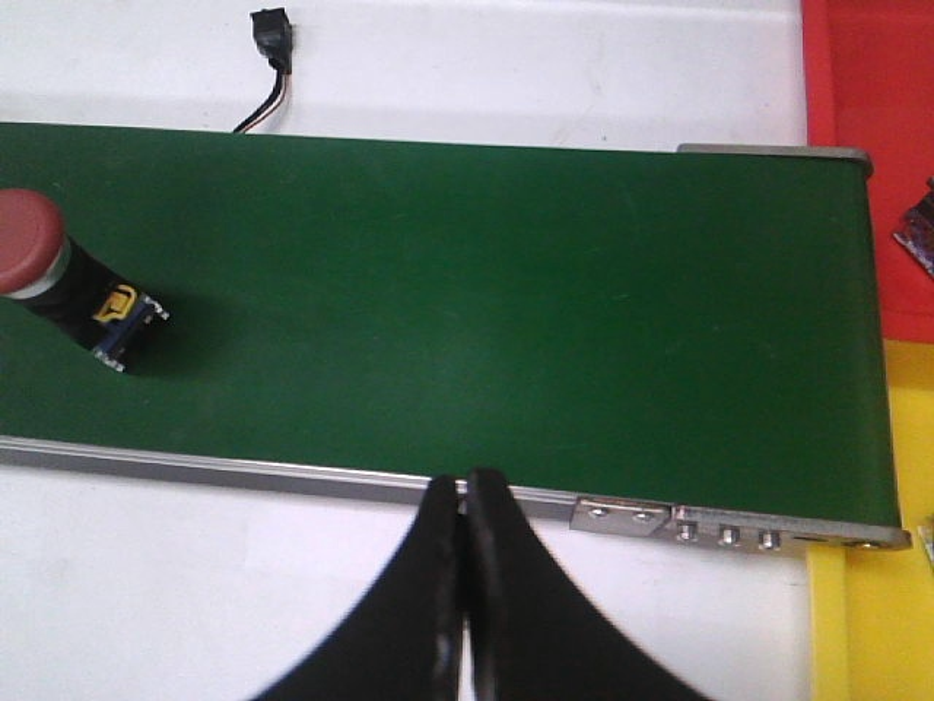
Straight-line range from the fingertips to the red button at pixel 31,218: 19.6 centimeters.
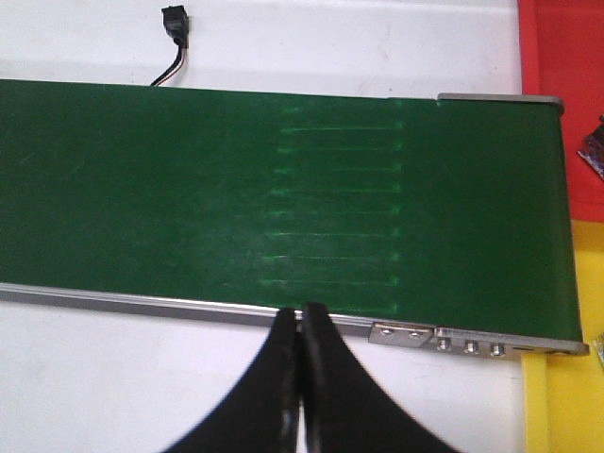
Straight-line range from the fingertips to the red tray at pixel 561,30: 41.4 centimeters.
